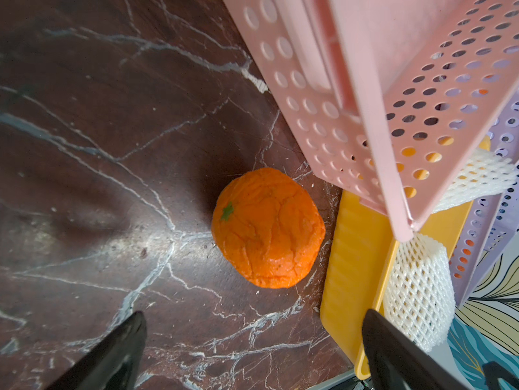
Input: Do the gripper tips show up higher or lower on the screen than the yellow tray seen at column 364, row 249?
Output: The gripper tips are lower in the frame.
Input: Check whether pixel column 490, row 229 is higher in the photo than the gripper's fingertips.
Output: Yes.
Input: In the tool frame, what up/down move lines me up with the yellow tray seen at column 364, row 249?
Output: Shift 3.9 cm down.
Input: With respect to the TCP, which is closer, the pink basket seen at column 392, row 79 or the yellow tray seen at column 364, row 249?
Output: The yellow tray is nearest.
